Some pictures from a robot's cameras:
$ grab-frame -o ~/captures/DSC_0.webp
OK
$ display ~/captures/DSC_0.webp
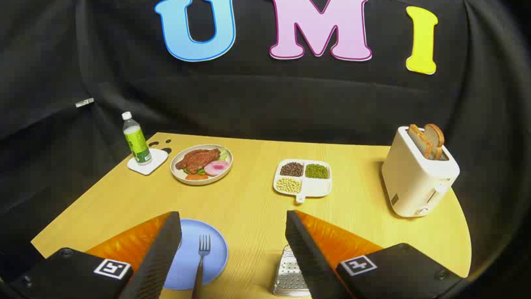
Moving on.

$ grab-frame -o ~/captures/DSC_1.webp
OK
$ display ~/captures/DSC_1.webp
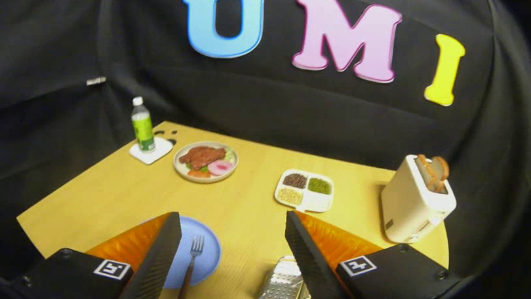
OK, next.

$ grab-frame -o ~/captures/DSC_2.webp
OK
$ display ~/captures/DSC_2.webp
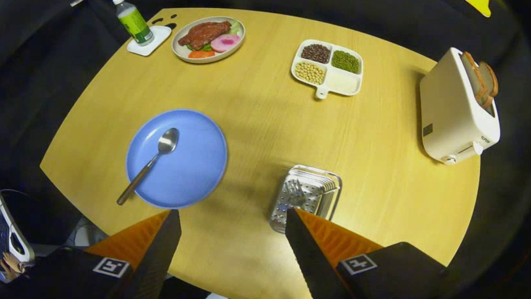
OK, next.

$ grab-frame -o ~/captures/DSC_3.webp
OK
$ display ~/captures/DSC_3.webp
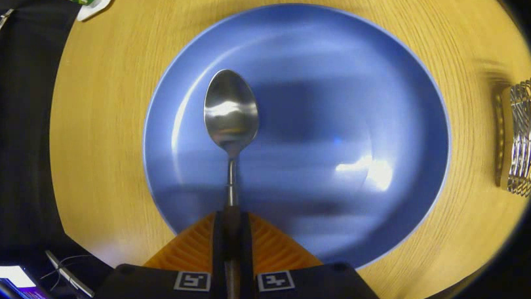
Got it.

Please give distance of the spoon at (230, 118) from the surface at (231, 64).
4.5 cm
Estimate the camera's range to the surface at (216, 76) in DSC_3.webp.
13.6 cm
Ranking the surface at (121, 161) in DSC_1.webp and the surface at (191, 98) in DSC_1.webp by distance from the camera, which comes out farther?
the surface at (191, 98) in DSC_1.webp
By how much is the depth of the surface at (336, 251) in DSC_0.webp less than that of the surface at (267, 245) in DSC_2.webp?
22.1 cm
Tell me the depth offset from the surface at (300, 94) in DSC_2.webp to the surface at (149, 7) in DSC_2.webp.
19.9 cm
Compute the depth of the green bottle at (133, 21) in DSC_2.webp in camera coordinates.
40.4 cm
